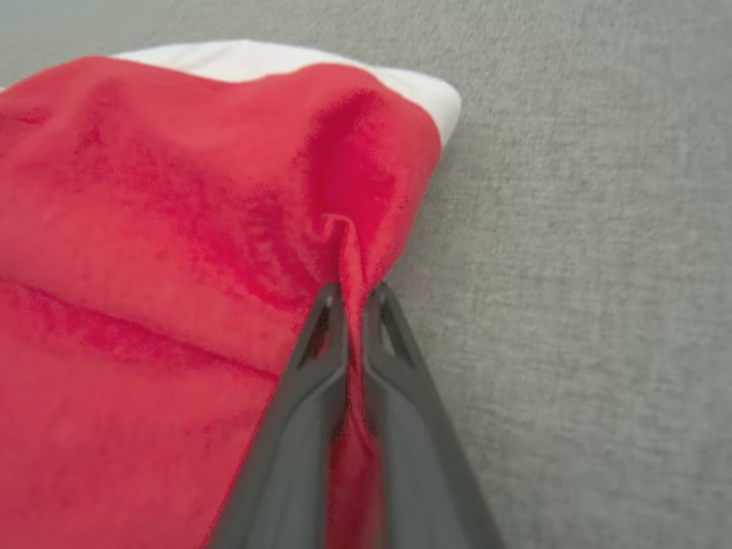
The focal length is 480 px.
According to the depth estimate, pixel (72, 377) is 12.5 cm from the camera.
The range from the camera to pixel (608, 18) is 15.3 cm.
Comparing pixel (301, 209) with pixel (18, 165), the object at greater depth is pixel (18, 165).
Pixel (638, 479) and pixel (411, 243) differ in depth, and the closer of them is pixel (638, 479).
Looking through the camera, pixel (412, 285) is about 11.9 cm away.
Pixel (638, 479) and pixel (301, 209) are 8.5 cm apart.
